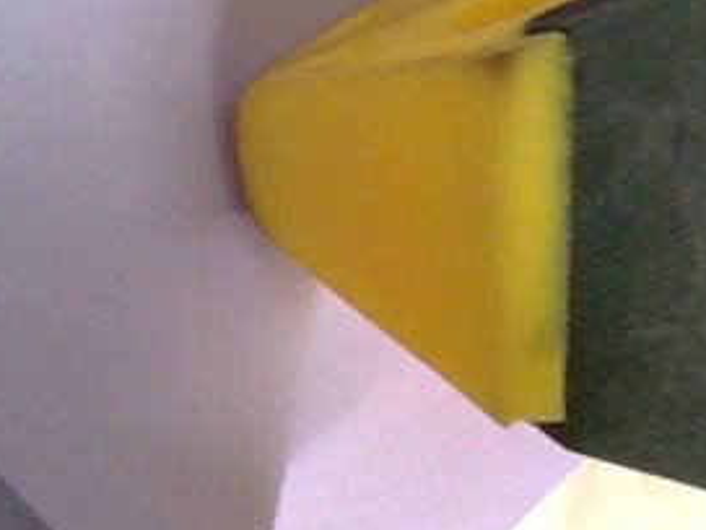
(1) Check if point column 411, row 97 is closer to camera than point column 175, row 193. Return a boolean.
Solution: true
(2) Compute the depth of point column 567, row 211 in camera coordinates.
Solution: roughly 3 in
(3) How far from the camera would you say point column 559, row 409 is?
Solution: roughly 3 in
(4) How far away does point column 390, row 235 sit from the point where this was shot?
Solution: roughly 3 in
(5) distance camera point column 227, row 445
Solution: roughly 4 in
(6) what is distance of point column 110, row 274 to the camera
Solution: roughly 4 in
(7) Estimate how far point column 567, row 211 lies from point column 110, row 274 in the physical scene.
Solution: roughly 2 in
